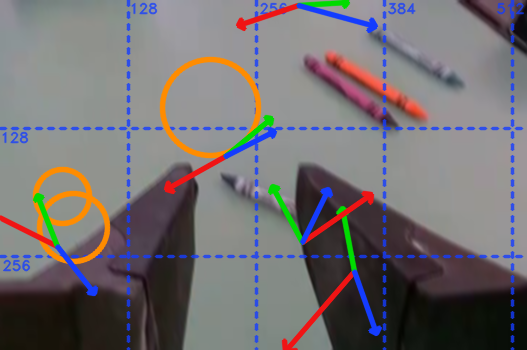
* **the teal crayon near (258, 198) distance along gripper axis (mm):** 144
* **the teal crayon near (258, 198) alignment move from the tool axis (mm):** right 23; down 89
